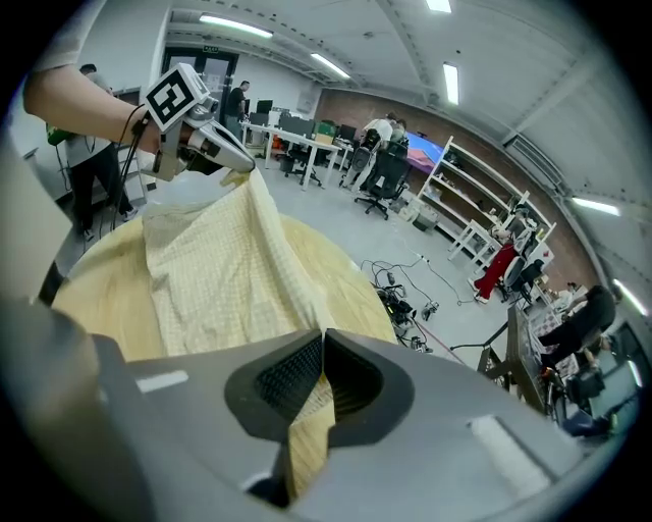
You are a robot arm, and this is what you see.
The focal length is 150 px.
Is the point at x=291, y=159 further back in the scene than the point at x=376, y=316? Answer yes or no.

yes

Is the point at x=394, y=131 located more distant from the camera compared to the point at x=457, y=185? Answer yes or no.

no

How far is the point at x=376, y=316 from the point at x=335, y=239, in m? Number only.

1.47

Please tell me the depth of the point at x=386, y=195 as seen from the camera. Report lengths in m. Number only.

2.18

Which of the point at x=302, y=112 and the point at x=335, y=239 is at the front, depth-wise?

point at x=335, y=239

